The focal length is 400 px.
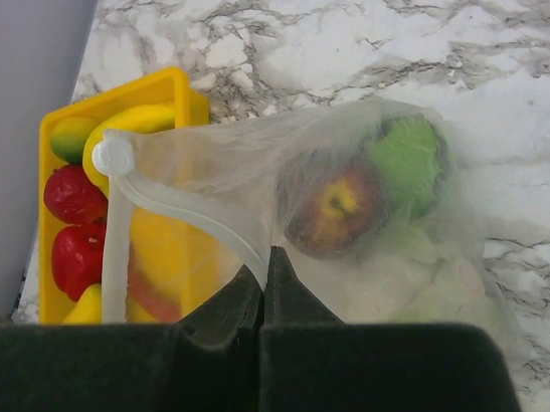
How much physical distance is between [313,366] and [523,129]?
13.27 inches

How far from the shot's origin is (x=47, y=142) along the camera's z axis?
51.2 cm

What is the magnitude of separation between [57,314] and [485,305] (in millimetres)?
482

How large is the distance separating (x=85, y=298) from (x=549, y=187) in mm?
475

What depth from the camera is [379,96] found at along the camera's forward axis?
359 mm

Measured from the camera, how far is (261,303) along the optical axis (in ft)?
0.30

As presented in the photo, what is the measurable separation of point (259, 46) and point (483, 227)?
0.955 ft

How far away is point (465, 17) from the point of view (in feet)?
1.07

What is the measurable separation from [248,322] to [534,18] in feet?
1.15

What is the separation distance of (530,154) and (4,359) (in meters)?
0.35

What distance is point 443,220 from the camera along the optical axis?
1.038ft

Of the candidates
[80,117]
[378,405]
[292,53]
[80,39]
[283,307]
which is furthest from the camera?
[80,39]

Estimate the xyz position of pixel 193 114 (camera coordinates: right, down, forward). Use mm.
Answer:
(-86, -97, 419)

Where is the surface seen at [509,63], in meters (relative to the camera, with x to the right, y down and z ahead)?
(0.188, -0.114, 0.308)

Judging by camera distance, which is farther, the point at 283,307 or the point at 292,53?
the point at 292,53

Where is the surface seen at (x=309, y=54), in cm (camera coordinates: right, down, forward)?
(3.5, -15.4, 39.9)

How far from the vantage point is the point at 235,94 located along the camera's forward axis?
1.450 feet

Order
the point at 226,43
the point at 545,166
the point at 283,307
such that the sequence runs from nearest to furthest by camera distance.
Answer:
the point at 283,307 < the point at 545,166 < the point at 226,43

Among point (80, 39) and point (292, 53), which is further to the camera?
point (80, 39)

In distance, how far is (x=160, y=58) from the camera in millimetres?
506

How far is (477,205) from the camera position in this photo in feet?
1.02

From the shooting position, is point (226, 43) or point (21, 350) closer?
point (21, 350)

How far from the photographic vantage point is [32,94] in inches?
23.57
